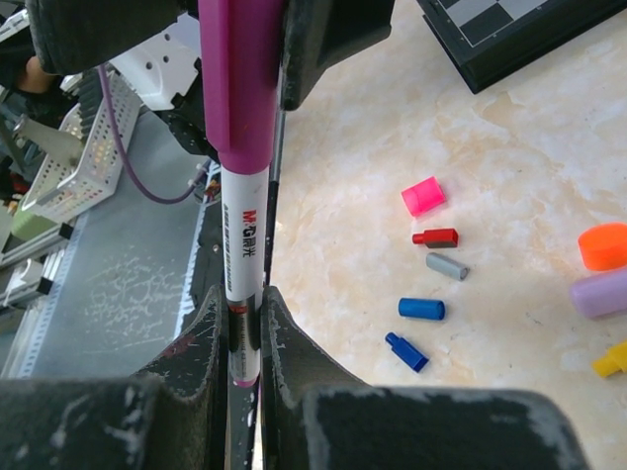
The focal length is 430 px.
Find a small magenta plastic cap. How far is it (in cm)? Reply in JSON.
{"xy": [422, 196], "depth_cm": 36.5}
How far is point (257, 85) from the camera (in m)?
0.07
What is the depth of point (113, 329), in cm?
58.8
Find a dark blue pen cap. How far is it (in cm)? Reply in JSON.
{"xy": [413, 308], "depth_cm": 32.1}
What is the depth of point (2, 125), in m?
3.02
